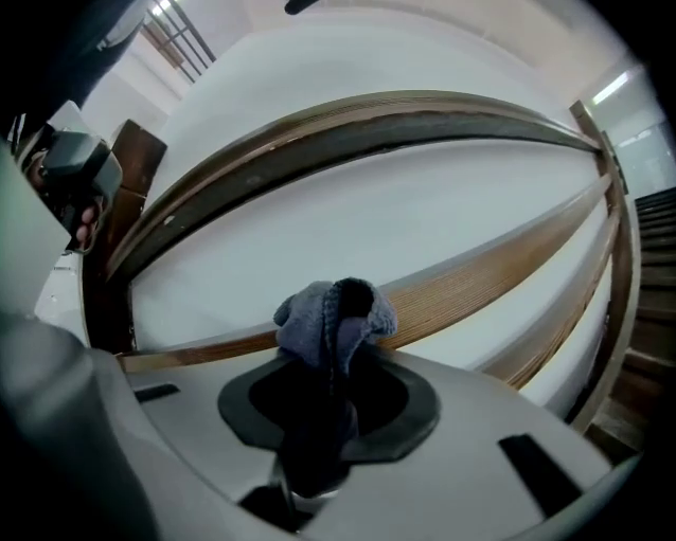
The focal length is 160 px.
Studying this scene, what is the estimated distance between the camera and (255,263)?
0.692ft

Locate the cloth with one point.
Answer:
(335, 313)

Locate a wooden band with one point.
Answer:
(476, 284)

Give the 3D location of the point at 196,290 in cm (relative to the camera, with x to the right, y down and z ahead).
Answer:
(-24.1, 3.6, 22.1)

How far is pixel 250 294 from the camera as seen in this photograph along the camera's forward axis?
0.213 metres

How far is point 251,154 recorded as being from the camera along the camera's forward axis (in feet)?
0.369

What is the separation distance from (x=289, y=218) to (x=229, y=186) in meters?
0.086

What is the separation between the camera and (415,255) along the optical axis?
0.655ft

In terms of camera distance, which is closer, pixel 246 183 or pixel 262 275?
pixel 246 183

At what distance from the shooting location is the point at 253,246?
21.0cm

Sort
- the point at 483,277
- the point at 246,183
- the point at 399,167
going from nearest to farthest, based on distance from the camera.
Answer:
the point at 483,277 → the point at 246,183 → the point at 399,167

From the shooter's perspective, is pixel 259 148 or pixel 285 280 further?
pixel 285 280

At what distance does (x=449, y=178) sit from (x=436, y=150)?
0.049 m

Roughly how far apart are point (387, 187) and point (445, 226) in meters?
0.098

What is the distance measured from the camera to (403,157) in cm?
19.3

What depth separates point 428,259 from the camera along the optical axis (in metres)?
0.199

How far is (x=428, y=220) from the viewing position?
0.197 meters

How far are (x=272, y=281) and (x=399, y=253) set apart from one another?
174 mm

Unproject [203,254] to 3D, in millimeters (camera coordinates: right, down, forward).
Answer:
(-221, -25, 219)
